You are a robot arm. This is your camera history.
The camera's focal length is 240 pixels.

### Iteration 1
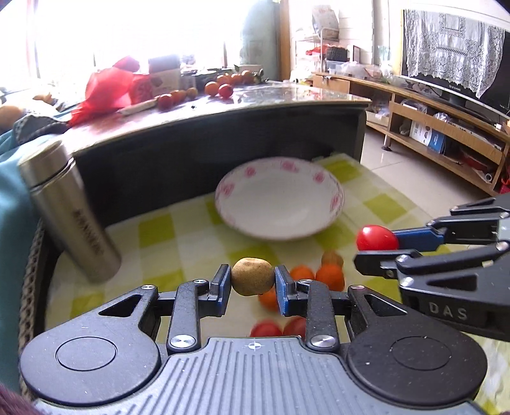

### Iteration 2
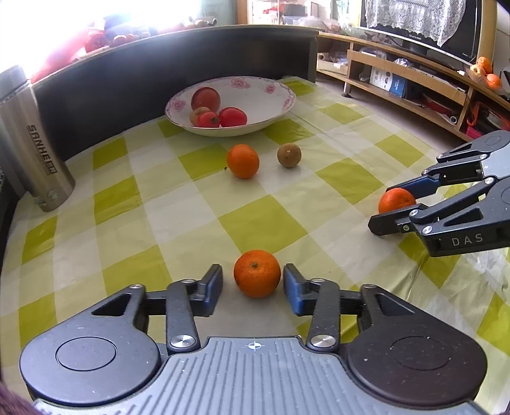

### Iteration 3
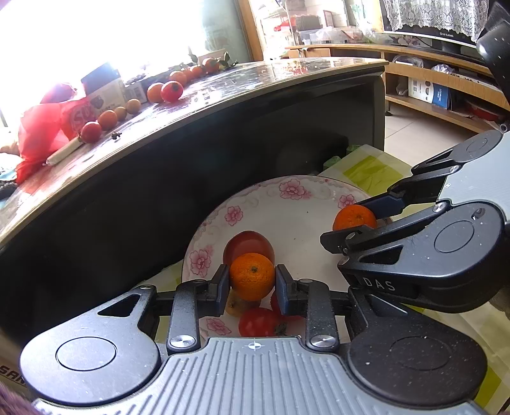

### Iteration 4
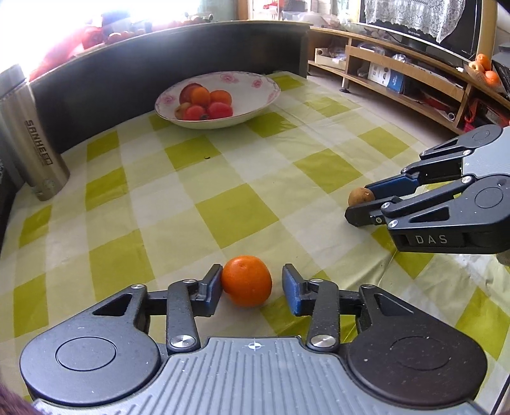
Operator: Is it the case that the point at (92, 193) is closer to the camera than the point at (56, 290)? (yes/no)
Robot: no
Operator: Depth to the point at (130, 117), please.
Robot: 0.341 meters
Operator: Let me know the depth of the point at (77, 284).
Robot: 0.158 meters
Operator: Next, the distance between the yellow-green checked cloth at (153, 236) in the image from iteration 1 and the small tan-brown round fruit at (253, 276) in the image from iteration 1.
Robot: 0.238 meters
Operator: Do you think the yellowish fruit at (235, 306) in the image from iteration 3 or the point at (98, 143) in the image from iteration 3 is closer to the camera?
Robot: the yellowish fruit at (235, 306) in the image from iteration 3
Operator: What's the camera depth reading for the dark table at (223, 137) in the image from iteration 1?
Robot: 0.345 meters
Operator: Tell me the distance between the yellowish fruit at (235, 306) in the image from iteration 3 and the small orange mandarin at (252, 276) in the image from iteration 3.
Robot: 0.044 meters
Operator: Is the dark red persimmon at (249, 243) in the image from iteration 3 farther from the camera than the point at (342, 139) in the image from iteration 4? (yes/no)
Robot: no
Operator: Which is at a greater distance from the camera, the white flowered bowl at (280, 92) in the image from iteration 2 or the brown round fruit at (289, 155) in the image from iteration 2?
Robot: the white flowered bowl
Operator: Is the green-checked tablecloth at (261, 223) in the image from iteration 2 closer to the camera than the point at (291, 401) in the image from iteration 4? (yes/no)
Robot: no
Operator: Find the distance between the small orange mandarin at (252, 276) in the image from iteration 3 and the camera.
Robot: 0.138 meters
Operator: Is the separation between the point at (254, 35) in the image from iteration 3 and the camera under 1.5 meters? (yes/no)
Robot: no
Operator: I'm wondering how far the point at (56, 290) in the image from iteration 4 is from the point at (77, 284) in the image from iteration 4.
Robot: 0.026 meters
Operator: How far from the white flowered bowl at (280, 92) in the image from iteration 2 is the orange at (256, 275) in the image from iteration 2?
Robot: 0.297 meters
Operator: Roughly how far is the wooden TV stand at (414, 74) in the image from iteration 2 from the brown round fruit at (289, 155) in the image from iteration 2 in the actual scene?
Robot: 1.106 meters
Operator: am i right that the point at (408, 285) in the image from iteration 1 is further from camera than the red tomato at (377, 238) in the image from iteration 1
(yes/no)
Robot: no
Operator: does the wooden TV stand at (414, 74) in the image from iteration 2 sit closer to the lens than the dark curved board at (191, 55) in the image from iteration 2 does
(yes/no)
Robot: no
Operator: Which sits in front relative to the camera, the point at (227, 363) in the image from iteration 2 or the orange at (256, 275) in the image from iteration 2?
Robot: the point at (227, 363) in the image from iteration 2
